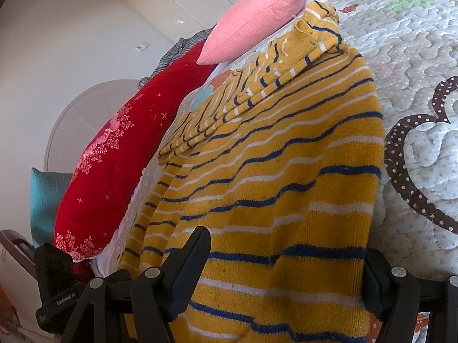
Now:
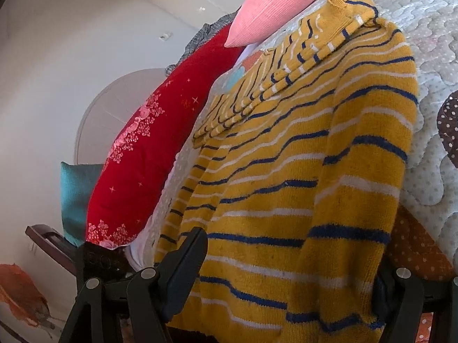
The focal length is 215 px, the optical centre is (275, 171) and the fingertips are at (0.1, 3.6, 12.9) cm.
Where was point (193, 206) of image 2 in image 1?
[156, 222]
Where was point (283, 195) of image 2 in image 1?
[234, 214]
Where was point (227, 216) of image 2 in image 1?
[186, 232]
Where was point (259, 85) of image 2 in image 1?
[223, 106]
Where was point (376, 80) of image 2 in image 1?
[333, 105]
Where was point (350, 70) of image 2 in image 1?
[308, 95]
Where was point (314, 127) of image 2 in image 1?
[268, 151]
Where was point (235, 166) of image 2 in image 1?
[196, 185]
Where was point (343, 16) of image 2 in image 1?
[307, 42]
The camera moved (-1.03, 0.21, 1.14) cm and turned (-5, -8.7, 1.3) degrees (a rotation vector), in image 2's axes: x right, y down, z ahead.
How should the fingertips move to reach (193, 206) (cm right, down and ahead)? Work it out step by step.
Match in image 1: (156, 222)
Lens distortion: too large to triangulate
Estimated depth ≈ 25.6 cm
Right of the camera ≈ -10.4 cm
Down from the camera ≈ 4.4 cm
Offset = (right, down, depth) − fingertips = (-10.4, 4.4, 25.6) − (0.1, 3.6, 12.9) = (-10.5, 0.8, 12.7) cm
Would closing now pinch that exact spot? no
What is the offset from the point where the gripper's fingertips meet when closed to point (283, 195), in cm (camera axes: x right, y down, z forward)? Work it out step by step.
Match in image 1: (234, 214)
Lens distortion: small
With the camera's turn undone = (234, 214) rotated by (5, 8.7, -1.3) degrees = (268, 195)
Shift in x = 268 − 283 = -15 px
Pixels from centre = 268 − 275 = -7 px
Depth = (focal length × move right − pixels from centre × move ahead) ÷ shift = (215 × (-1.03) − (-7) × 1.14) ÷ (-15) = (-221.45 − (-7.98)) ÷ (-15) = -213.47 ÷ (-15) = 14.2 cm
Right of the camera = (x − centre x) × depth ÷ focal length = (283 − 275) × 14.2 ÷ 215 = 0.5 cm
Down from the camera = (y − centre y) × depth ÷ focal length = (195 − 171) × 14.2 ÷ 215 = 1.6 cm
Offset = (right, down, depth) − fingertips = (0.5, 1.6, 14.2) − (0.1, 3.6, 12.9) = (0.4, -2.0, 1.3) cm
Would closing now pinch that exact spot? no
